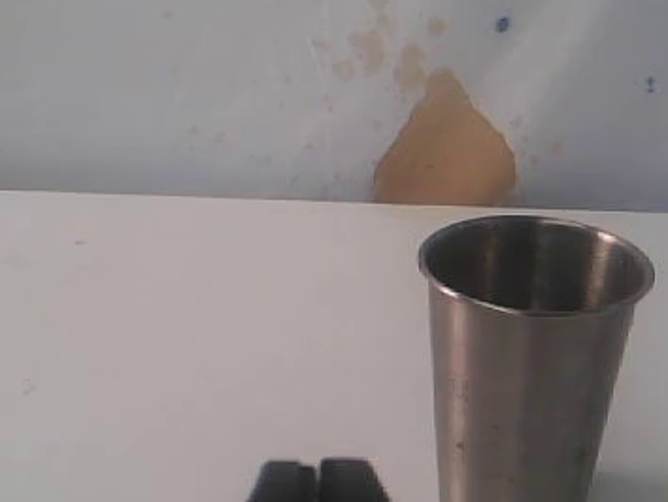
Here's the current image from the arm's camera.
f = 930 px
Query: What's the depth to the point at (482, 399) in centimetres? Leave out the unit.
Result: 35.0
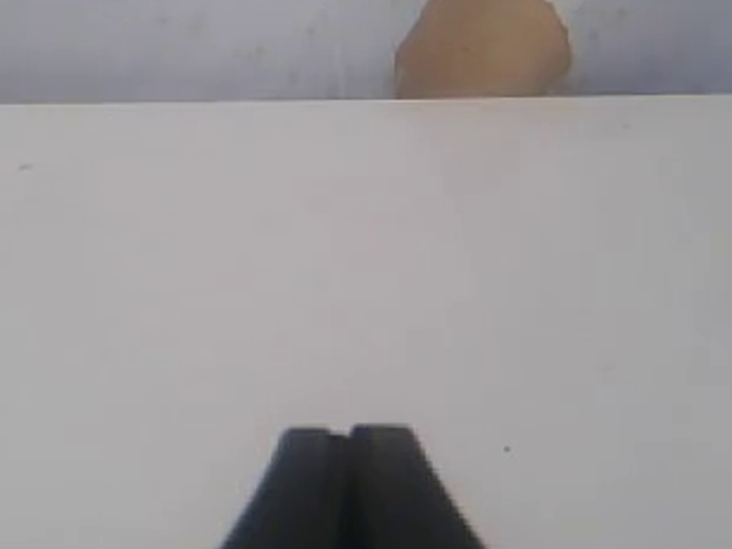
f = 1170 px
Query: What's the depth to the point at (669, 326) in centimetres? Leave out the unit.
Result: 49.8
